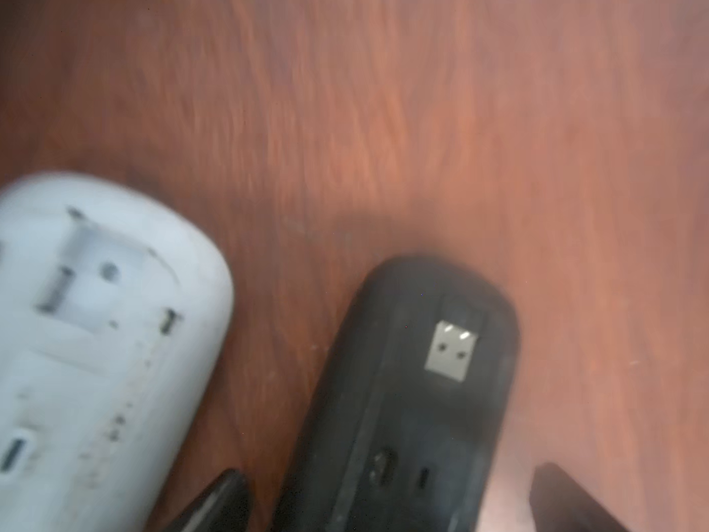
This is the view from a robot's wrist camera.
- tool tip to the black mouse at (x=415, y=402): 2.3 cm.
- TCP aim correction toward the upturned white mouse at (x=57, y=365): 7.2 cm to the left, then 4.1 cm up.
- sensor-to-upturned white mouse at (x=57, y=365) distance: 7.2 cm.
